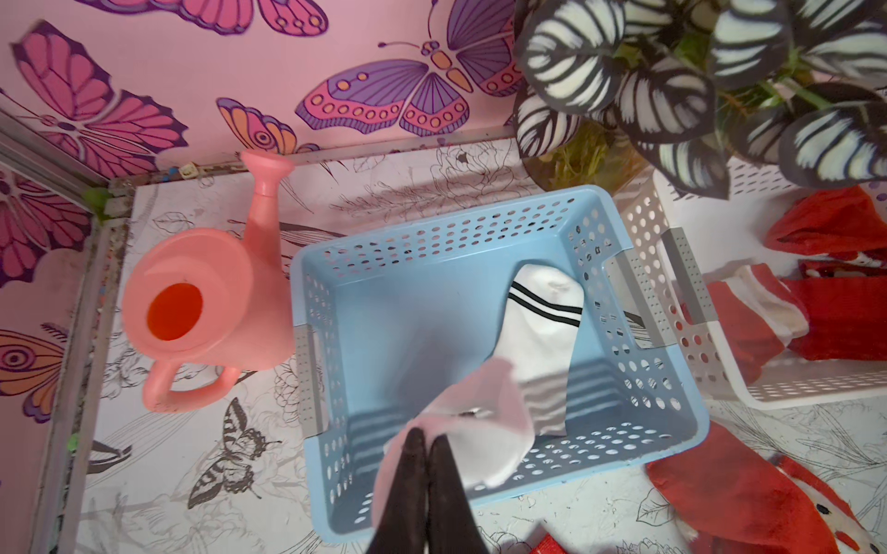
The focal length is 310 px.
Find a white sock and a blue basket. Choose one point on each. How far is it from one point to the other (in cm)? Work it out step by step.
White sock: at (546, 298), depth ≈ 32.9 cm
Blue basket: at (398, 293), depth ≈ 34.4 cm
Gap across the image ≈ 15.8 cm
Depth gap = 34.4 − 32.9 = 1.5 cm
Straight-line distance = √(gap across the image² + depth gap²) = √(15.8² + 1.5²) = 15.9 cm
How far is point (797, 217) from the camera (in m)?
0.340
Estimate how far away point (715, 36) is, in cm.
13.6
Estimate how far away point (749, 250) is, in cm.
35.8
